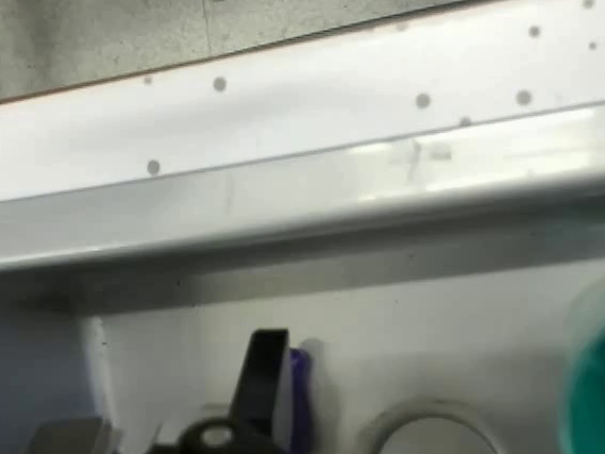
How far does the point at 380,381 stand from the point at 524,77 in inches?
4.16

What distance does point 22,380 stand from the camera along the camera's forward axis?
0.219 metres

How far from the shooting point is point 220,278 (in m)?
0.226

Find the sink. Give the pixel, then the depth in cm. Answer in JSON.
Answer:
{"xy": [387, 166], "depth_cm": 14.2}

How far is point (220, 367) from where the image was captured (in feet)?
0.747

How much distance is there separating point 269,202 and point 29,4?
782 mm

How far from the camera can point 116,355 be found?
0.781 feet

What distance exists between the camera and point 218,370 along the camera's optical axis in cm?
22.8

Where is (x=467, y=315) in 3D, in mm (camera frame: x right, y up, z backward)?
(43, -23, -201)

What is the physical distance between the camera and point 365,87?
0.143 meters

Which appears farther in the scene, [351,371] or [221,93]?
[351,371]

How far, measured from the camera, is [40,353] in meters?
0.226

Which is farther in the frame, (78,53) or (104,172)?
(78,53)

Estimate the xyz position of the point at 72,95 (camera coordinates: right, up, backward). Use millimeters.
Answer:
(-47, 27, -166)

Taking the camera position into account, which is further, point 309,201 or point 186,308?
point 186,308

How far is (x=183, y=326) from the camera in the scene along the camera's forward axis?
0.231m

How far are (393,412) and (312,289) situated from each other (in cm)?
4.0
